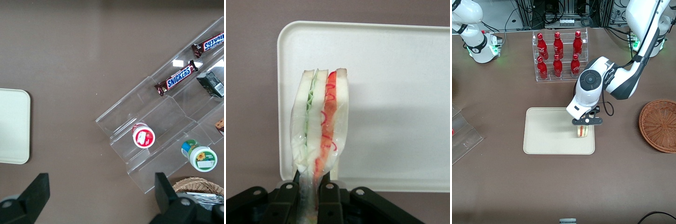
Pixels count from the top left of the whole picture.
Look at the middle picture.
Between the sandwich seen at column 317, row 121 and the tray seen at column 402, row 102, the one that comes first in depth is the sandwich.
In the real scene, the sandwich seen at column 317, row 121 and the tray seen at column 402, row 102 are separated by 20.4 cm, point to point.
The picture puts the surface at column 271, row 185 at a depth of 31.0 cm.
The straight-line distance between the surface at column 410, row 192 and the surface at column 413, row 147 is 8.7 cm.
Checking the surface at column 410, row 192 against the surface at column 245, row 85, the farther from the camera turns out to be the surface at column 410, row 192.
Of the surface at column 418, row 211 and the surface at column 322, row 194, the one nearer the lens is the surface at column 322, row 194.
